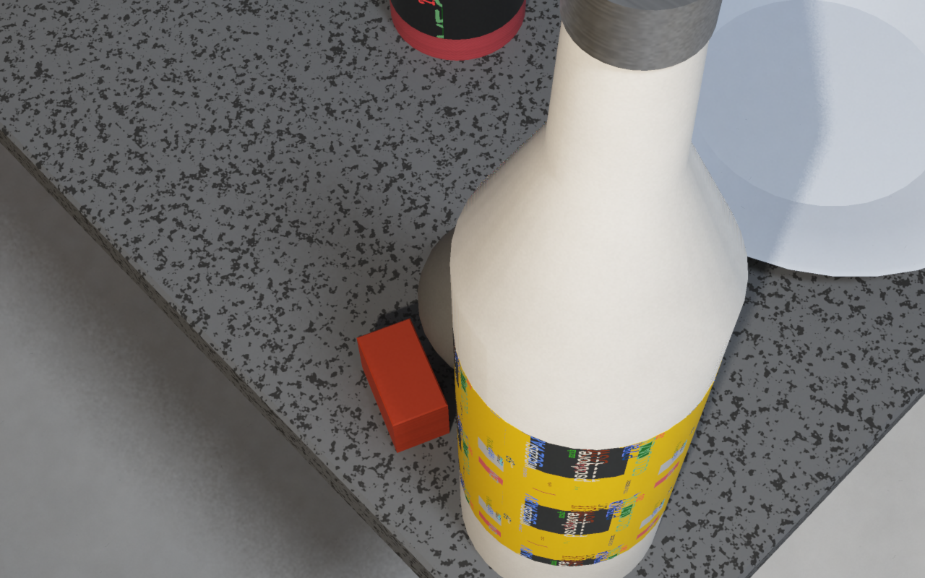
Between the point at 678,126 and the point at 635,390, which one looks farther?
the point at 635,390

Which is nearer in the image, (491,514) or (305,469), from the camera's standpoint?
(491,514)

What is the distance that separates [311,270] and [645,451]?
0.743ft

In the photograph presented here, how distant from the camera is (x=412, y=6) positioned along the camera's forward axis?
0.57 metres

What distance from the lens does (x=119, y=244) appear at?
55.5 cm

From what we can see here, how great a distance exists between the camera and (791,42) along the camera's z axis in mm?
596

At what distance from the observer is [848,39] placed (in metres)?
0.60

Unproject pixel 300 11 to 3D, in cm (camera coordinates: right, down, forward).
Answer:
(-7.6, -13.0, 61.3)

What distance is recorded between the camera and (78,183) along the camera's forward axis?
0.57 metres

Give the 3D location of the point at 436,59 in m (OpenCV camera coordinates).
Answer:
(-0.012, -0.105, 0.599)

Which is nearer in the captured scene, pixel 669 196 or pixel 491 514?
pixel 669 196

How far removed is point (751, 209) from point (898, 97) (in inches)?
3.74

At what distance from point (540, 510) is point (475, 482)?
0.101ft

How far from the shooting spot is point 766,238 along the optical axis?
53.4 cm

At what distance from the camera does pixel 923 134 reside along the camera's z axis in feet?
1.87

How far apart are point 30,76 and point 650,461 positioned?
367mm

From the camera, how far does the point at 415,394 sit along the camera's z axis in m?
0.49
